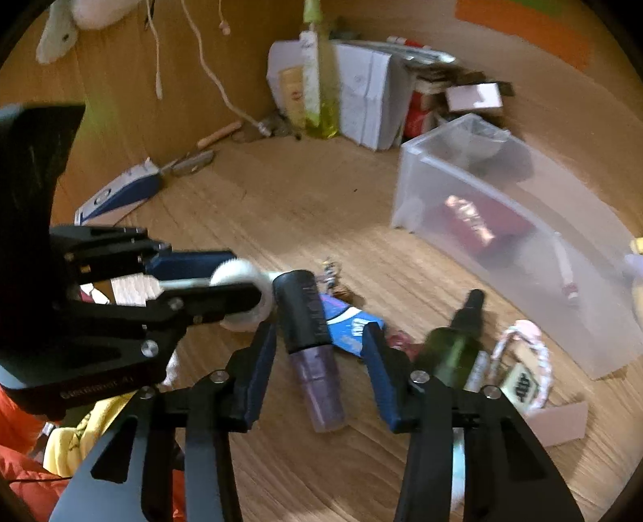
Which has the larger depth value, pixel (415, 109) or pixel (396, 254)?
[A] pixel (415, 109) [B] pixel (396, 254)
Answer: [A] pixel (415, 109)
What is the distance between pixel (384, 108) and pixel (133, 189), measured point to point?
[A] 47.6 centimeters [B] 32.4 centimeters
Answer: [B] 32.4 centimeters
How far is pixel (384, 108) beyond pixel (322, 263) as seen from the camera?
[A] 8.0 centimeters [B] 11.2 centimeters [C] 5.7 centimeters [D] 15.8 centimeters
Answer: [C] 5.7 centimeters
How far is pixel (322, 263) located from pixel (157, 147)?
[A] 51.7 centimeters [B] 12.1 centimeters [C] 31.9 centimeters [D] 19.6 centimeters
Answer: [C] 31.9 centimeters
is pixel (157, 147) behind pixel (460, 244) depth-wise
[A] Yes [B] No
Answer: [A] Yes
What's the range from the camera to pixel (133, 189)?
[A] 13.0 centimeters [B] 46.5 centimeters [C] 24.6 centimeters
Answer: [C] 24.6 centimeters
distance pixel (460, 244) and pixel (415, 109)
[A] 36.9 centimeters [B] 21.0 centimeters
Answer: [B] 21.0 centimeters
